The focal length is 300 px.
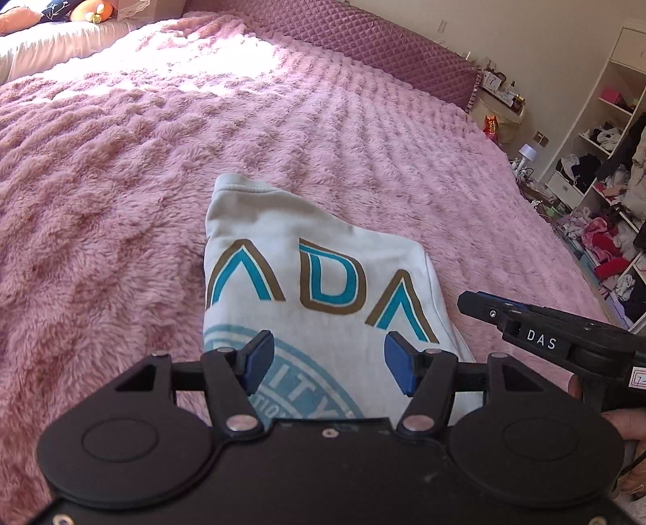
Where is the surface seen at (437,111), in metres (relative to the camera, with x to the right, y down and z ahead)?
(0.564, -0.815, 1.374)

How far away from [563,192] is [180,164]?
2.868 metres

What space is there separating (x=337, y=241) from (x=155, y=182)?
0.221 meters

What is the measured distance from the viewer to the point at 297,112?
26.12 inches

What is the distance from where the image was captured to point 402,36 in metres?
1.403

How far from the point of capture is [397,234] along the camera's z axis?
1.335ft

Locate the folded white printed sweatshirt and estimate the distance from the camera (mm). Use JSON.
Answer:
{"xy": [323, 279], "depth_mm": 276}

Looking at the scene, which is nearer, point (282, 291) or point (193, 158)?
point (282, 291)

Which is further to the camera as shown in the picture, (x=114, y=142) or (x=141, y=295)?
(x=114, y=142)

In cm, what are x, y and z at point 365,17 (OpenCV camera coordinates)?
(21.1, -146.8, 132.5)

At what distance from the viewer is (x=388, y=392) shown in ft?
0.716

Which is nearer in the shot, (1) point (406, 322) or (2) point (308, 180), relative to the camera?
(1) point (406, 322)

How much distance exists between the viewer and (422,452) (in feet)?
0.167

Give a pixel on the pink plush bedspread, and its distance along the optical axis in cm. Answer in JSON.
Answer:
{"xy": [121, 182], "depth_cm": 27.0}

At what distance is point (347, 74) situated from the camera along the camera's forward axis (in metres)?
1.274

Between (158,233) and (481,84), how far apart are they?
2.173m

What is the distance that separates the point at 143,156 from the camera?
31.7 centimetres

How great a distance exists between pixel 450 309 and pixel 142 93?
693mm

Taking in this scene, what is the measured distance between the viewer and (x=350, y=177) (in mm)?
480
